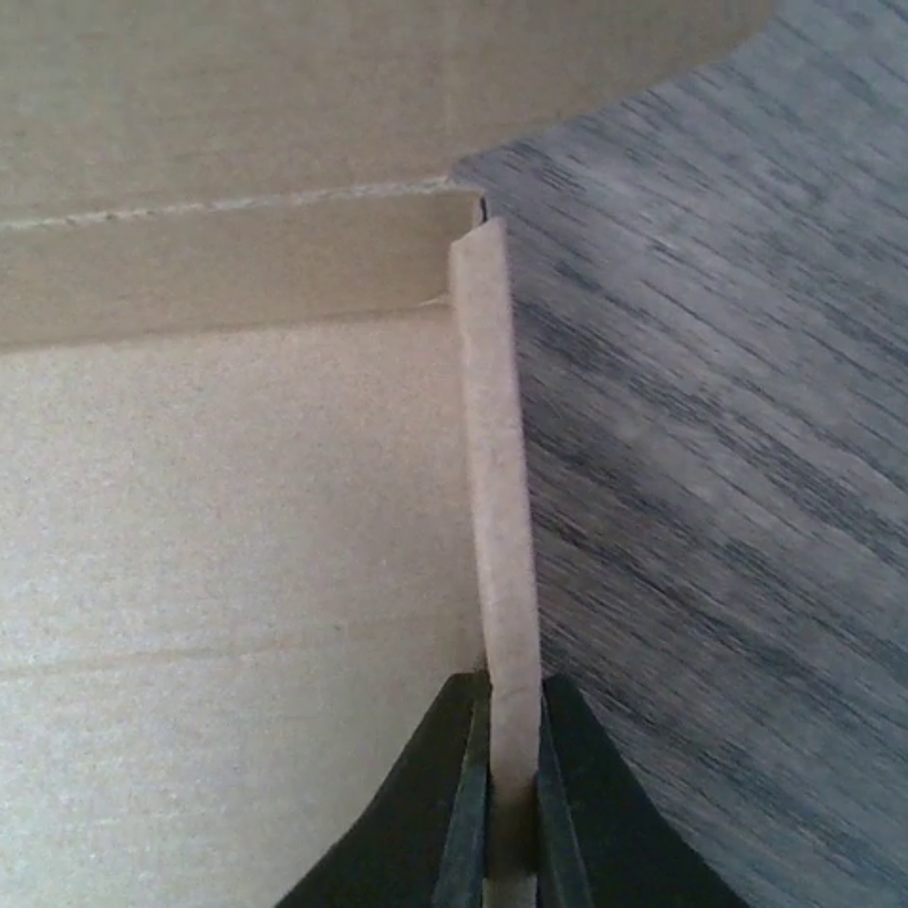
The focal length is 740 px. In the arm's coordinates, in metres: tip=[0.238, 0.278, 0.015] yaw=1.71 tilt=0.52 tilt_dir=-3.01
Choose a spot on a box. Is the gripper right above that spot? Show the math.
Box: at (210, 506)
Where the gripper would land: (508, 720)
Offset right in the picture ≈ -0.040 m
Offset up in the picture ≈ 0.028 m
Picture right, in the arm's axes = (cos(yaw), sin(yaw)) = (cos(1.71), sin(1.71)) = (-0.139, 0.990)
Picture up, in the arm's axes = (-sin(yaw), cos(yaw)) = (-0.990, -0.139)
Move = offset right * picture right + offset up * picture up = -0.040 * (-0.139, 0.990) + 0.028 * (-0.990, -0.139) = (-0.022, -0.043) m
Goal = tip + move = (0.238, 0.278) + (-0.022, -0.043) = (0.216, 0.235) m
Length of the move = sqrt((-0.022)^2 + (-0.043)^2) = 0.048 m
Lined up (within 0.02 m)? 0.048 >= 0.02, so no
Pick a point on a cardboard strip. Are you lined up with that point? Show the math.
Cardboard strip: at (481, 254)
Where the gripper would land: (508, 720)
Offset right in the picture ≈ -0.002 m
Offset up in the picture ≈ 0.055 m
Picture right, in the arm's axes = (cos(yaw), sin(yaw)) = (cos(1.71), sin(1.71)) = (-0.139, 0.990)
Picture up, in the arm's axes = (-sin(yaw), cos(yaw)) = (-0.990, -0.139)
Move = offset right * picture right + offset up * picture up = -0.002 * (-0.139, 0.990) + 0.055 * (-0.990, -0.139) = (-0.054, -0.010) m
Goal = tip + move = (0.238, 0.278) + (-0.054, -0.010) = (0.184, 0.268) m
Length of the move = sqrt((-0.054)^2 + (-0.010)^2) = 0.055 m
Lined up (within 0.02 m)? 0.055 >= 0.02, so no
